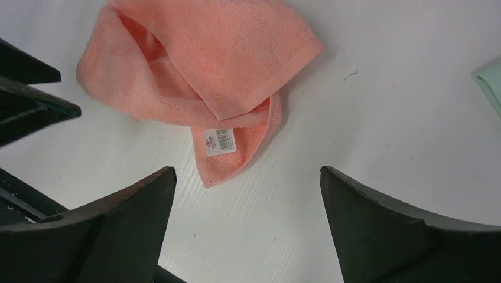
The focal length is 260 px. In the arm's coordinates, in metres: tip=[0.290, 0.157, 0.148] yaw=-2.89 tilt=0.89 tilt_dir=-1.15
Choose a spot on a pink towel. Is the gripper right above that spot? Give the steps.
Pink towel: at (188, 63)
Where the gripper would land: (273, 155)
Gap right in the picture ≈ -0.093 m
Gap up in the picture ≈ 0.103 m
Picture right, in the arm's axes = (cos(yaw), sin(yaw)) = (cos(-2.89), sin(-2.89)) = (-0.969, -0.249)
Picture up, in the arm's axes = (-sin(yaw), cos(yaw)) = (0.249, -0.969)
Move = gap right · picture right + gap up · picture up = -0.093 · (-0.969, -0.249) + 0.103 · (0.249, -0.969) = (0.116, -0.077) m
Target = tip + move = (0.290, 0.157) + (0.116, -0.077) = (0.406, 0.080) m
Length of the move = √(0.116² + (-0.077)²) = 0.139 m
Lined up (within 0.02 m)? 0.139 ≥ 0.02, so no
